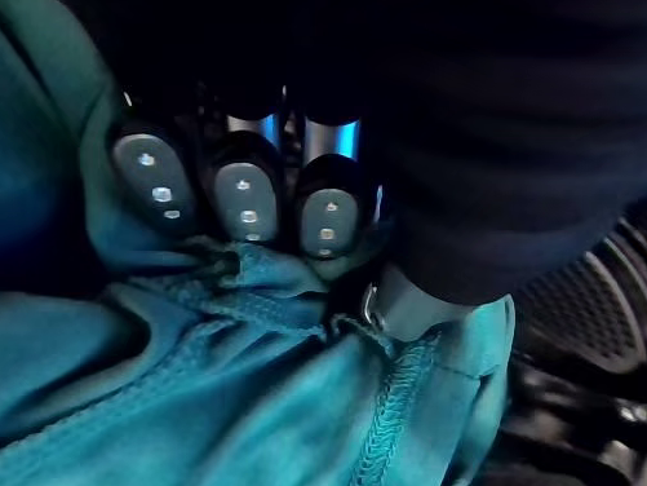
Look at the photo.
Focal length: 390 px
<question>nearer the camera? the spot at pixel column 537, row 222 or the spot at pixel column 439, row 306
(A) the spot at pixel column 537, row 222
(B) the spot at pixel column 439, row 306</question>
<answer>(A)</answer>
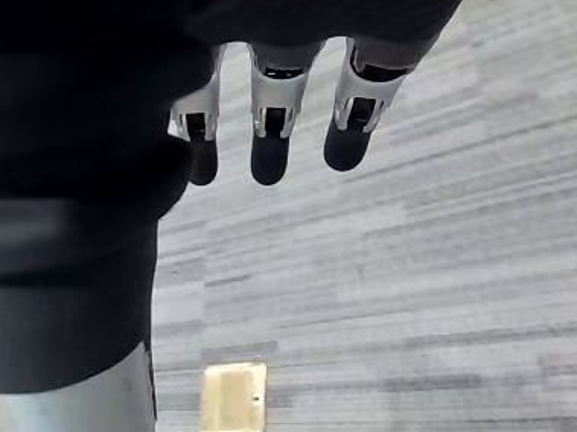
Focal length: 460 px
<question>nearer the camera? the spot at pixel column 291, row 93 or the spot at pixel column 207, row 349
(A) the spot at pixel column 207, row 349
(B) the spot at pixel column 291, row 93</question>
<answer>(B)</answer>
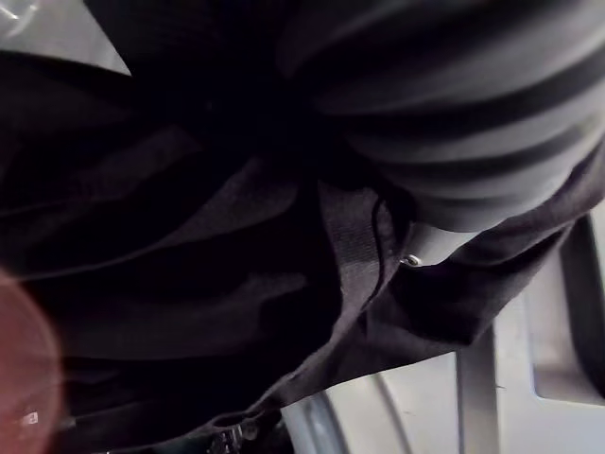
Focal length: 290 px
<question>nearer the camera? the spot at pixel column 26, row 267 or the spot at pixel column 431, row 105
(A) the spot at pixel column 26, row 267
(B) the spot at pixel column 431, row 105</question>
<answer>(B)</answer>
